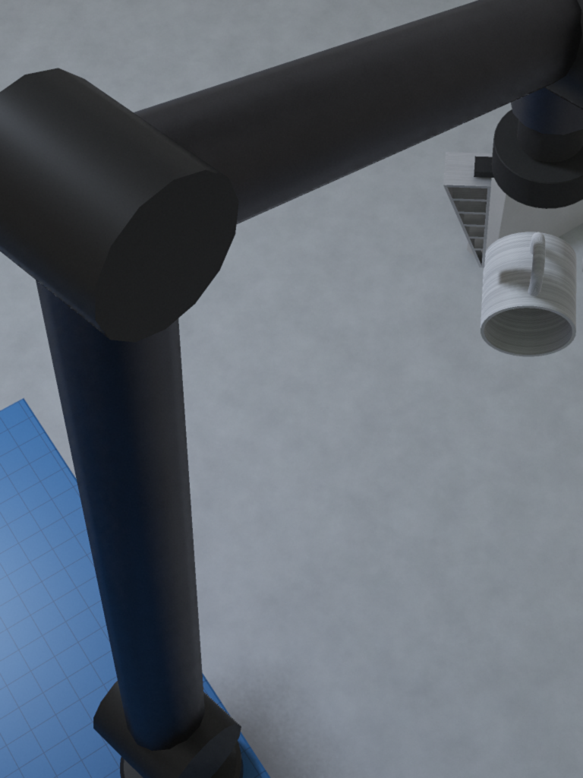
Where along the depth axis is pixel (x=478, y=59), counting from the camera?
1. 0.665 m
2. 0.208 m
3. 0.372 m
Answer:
1.
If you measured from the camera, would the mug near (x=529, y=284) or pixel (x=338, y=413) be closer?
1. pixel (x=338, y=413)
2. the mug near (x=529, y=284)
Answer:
2.
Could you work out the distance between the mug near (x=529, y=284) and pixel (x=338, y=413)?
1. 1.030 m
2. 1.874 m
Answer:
1.
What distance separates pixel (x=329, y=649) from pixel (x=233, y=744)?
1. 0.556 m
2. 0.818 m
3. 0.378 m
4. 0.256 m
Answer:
2.
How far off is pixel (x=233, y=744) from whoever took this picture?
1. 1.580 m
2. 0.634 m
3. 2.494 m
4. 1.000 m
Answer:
4.
